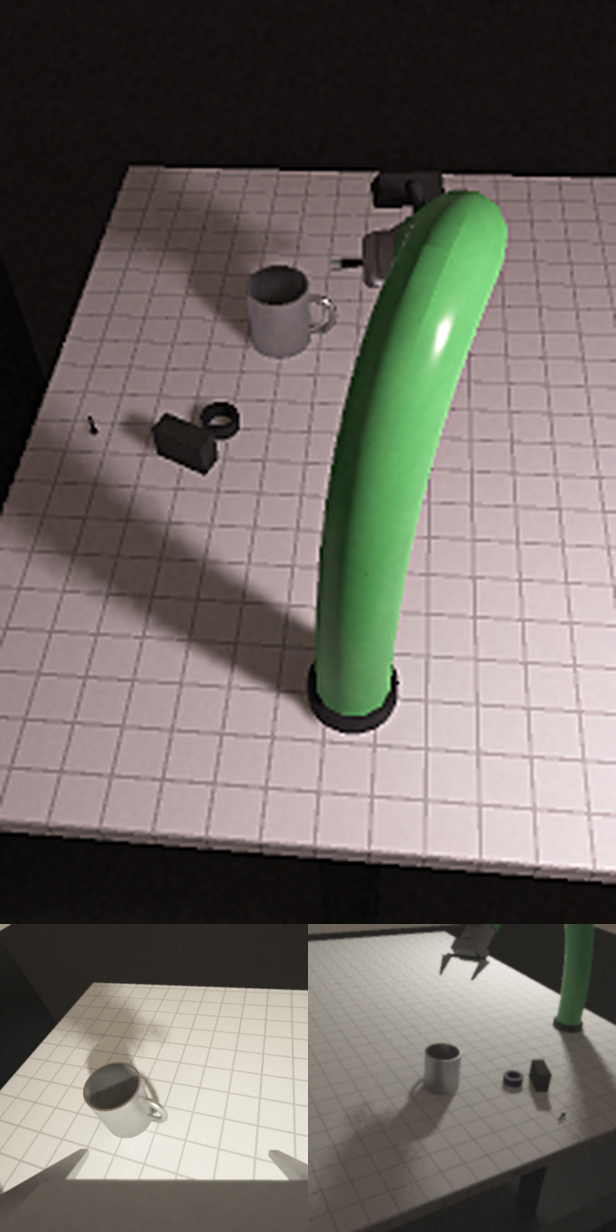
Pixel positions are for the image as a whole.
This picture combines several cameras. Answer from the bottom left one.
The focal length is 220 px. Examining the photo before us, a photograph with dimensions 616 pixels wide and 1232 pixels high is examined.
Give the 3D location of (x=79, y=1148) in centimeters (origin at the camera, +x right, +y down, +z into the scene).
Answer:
(-11.8, 11.1, 35.0)

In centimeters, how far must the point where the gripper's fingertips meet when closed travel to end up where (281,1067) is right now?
33.4

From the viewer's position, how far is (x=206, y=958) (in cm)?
235.6

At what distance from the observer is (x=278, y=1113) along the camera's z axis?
0.32m

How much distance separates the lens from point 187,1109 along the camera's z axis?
355mm

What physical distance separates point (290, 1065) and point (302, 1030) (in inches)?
3.83

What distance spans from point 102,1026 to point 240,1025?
31.6cm

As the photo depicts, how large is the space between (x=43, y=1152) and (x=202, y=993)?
482 millimetres

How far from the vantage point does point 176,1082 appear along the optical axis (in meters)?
0.39

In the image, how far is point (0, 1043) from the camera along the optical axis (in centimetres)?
72.2

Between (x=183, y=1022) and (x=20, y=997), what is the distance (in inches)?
23.82

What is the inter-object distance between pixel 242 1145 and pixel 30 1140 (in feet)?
1.12

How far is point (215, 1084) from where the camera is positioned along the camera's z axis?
37.4 cm

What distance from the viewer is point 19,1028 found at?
2.541 feet

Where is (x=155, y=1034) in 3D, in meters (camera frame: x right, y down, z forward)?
(0.004, -0.096, 0.480)

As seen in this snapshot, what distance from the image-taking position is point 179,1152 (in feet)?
1.04

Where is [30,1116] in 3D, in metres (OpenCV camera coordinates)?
(-0.224, 0.070, 0.406)

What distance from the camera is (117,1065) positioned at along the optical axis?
0.32m

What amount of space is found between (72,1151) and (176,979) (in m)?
2.19
